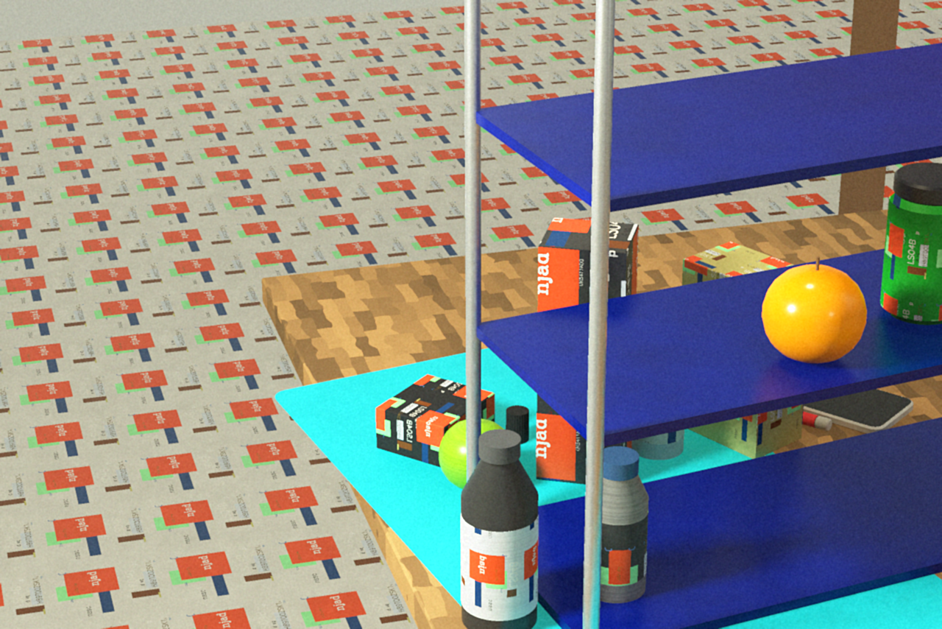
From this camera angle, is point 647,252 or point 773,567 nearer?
point 773,567

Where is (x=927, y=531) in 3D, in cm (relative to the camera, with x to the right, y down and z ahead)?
(36.1, 17.1, 165.7)

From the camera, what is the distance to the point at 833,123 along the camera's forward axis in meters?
1.505

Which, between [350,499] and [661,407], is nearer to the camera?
[661,407]

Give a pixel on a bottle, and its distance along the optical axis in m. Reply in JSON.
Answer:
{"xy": [499, 538], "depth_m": 1.500}

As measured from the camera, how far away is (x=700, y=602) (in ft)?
5.122

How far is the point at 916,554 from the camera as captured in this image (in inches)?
63.97

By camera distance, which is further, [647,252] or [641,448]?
[647,252]

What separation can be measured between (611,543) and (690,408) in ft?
0.437

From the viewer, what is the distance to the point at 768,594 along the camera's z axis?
5.155 ft

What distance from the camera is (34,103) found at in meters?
5.454

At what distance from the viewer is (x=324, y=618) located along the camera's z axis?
317.4 centimetres

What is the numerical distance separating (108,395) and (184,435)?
0.230 m

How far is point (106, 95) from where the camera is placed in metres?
5.514

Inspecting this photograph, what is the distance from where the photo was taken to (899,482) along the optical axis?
173.2 cm

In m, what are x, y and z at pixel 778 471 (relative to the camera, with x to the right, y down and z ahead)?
(0.257, 0.131, 1.750)

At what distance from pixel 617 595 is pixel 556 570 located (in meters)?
0.065

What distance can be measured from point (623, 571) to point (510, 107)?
352 millimetres
